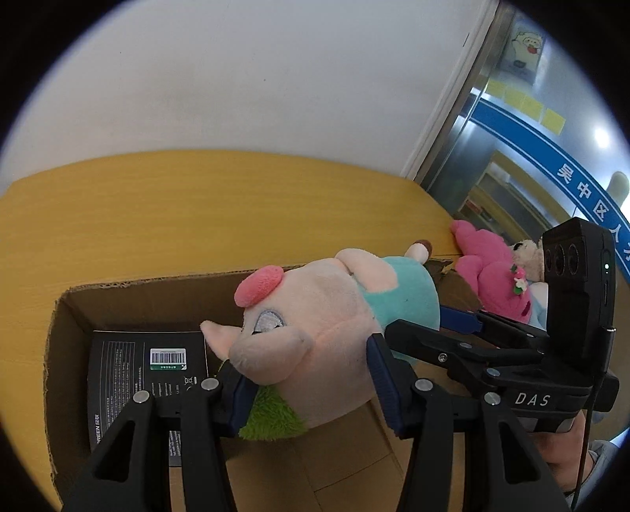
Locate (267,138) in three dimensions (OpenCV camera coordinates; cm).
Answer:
(-12.8, -34.8, 55.2)

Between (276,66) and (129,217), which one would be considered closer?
(129,217)

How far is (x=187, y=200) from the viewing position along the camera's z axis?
33.0 centimetres

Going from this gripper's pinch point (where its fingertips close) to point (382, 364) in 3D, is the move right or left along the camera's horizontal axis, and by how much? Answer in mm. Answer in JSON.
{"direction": "right", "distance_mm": 26}

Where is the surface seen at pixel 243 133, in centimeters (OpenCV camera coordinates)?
(-18.5, -34.6, 51.4)

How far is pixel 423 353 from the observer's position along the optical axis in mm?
112

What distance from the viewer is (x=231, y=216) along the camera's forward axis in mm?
338

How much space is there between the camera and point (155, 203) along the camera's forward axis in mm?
303

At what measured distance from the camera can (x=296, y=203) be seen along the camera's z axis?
419 millimetres

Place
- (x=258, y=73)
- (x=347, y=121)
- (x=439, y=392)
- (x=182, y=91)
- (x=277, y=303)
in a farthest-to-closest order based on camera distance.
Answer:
(x=347, y=121)
(x=258, y=73)
(x=182, y=91)
(x=277, y=303)
(x=439, y=392)

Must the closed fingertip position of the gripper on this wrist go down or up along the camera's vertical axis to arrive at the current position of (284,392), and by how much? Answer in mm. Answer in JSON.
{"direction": "down", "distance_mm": 20}

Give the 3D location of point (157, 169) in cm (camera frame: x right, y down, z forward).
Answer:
(-31.4, -20.3, 36.9)

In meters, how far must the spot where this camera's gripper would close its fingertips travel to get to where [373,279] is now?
0.05

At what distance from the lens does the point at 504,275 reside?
12.29 inches

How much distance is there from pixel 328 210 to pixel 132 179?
0.38 meters

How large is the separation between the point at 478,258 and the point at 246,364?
1.461 feet

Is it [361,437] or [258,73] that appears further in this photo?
[258,73]

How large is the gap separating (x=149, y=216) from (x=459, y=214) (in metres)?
0.90

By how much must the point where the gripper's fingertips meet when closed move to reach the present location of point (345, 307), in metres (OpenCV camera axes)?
(0.013, -0.018, -0.018)

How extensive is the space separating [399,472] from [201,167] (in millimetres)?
566

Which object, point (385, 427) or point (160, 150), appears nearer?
point (385, 427)

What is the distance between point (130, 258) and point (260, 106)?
0.46 metres

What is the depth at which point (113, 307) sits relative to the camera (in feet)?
0.46

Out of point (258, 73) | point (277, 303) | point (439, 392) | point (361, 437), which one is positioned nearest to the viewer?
point (439, 392)

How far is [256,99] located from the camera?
455 millimetres

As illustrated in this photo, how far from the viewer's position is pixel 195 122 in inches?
17.18

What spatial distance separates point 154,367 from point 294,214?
0.32 meters
